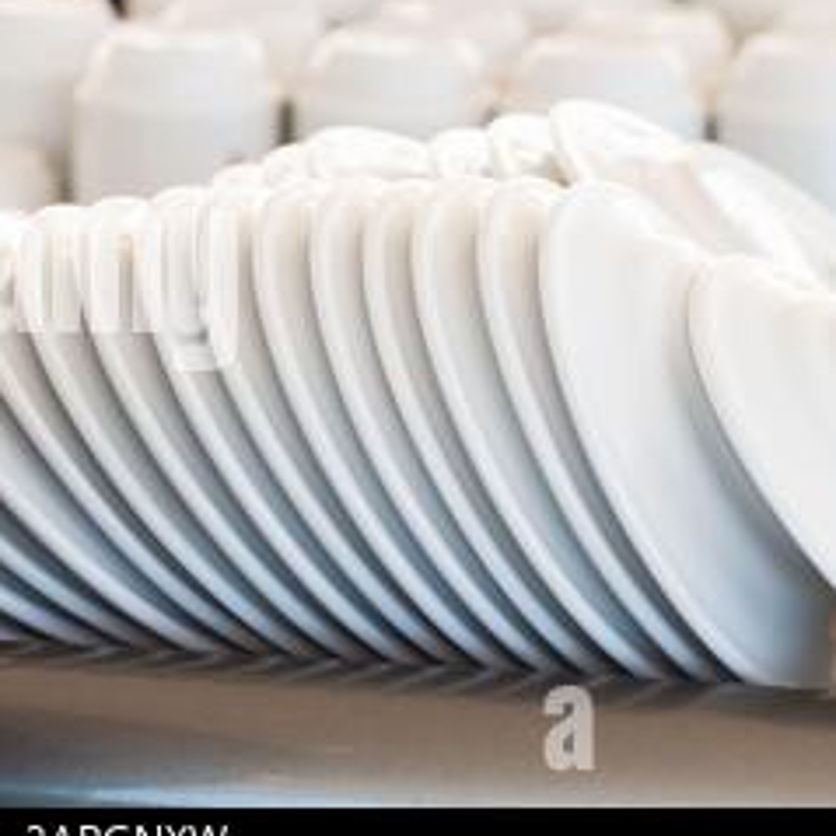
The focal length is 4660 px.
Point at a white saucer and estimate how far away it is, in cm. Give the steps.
Location: (554, 418)
Endpoints: (487, 204), (690, 676)
Size in the image = √((690 - 487)² + (676 - 204)²) = 514 px
Physical size ≈ 12.0 cm
Distance = focal length · physical size / size in the image = 4660 · 12.0 / 514 = 108.8 cm
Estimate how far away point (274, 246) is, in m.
1.097
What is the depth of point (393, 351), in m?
1.085
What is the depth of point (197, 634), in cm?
111.4
